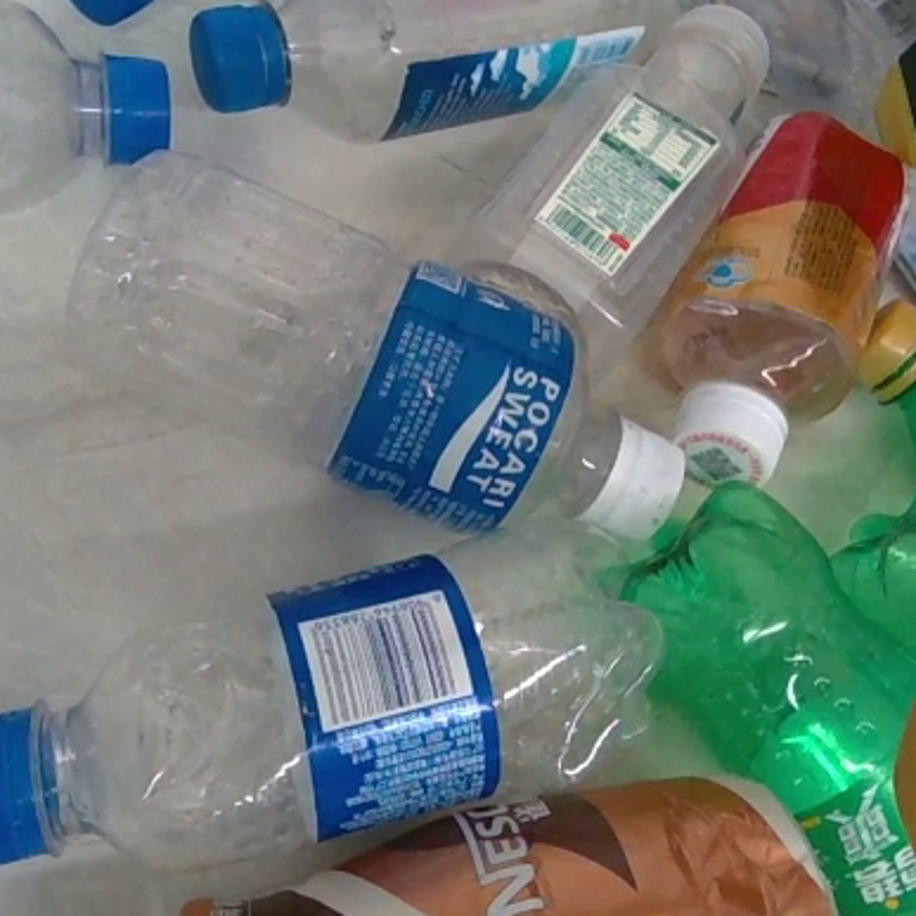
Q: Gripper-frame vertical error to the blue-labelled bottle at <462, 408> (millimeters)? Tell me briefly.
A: You'd move 26 mm down.
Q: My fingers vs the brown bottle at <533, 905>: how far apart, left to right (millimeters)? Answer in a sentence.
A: Lining my fingers up with the brown bottle at <533, 905> takes a sideways move of 21 mm to the right.
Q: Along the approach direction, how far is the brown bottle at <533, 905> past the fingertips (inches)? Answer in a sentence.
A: For the fingertips to be even with the brown bottle at <533, 905>, the arm must advance 2.2 in.
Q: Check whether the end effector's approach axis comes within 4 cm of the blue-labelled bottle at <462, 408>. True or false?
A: true
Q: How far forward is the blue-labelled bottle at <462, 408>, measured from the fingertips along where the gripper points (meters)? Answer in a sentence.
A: Along the gripper's pointing direction, the blue-labelled bottle at <462, 408> lies ahead of the fingertips by 0.129 m.
